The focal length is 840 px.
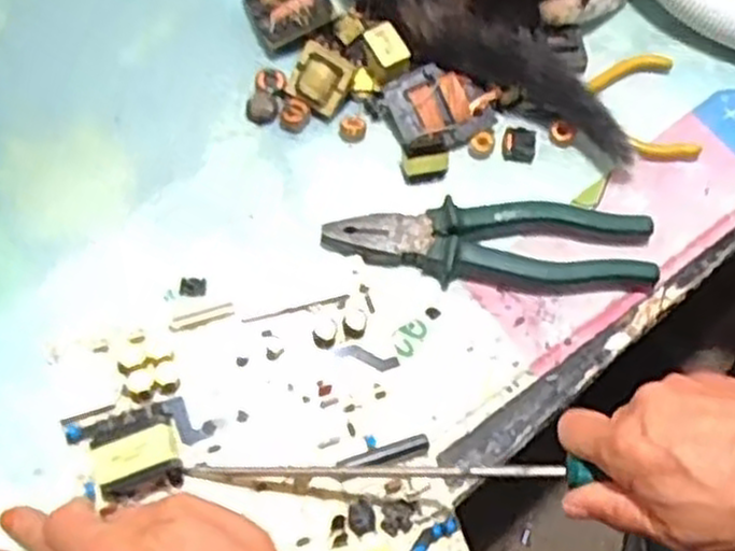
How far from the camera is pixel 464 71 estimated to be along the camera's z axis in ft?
1.743

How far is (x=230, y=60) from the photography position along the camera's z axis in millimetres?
577

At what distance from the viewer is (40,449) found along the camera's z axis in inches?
17.71

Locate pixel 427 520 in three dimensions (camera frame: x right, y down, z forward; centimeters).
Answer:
(3.2, 13.0, 44.6)

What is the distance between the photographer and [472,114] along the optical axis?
1.779 feet

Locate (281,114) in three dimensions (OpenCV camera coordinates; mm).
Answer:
(-55, -103, 543)

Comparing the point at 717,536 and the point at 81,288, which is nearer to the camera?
the point at 717,536

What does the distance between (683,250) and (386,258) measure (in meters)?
0.189

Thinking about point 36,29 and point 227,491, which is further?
point 36,29

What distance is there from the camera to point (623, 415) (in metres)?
0.367

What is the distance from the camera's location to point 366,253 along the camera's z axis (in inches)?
19.55

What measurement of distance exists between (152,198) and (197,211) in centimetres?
2.9

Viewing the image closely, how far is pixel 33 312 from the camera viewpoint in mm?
472

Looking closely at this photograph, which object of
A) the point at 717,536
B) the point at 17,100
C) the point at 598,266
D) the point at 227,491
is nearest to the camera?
the point at 717,536

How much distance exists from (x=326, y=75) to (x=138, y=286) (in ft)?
0.574

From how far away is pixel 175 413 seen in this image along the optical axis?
1.502 ft

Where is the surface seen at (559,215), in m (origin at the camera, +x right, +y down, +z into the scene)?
(0.116, -0.036, 0.506)

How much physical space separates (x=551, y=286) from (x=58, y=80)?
0.343 m

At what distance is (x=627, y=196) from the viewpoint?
0.536m

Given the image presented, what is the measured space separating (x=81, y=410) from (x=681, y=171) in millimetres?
391

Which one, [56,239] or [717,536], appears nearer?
[717,536]

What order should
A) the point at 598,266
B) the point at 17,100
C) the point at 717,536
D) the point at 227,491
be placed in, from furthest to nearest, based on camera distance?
1. the point at 17,100
2. the point at 598,266
3. the point at 227,491
4. the point at 717,536

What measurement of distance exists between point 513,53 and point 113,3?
282 mm
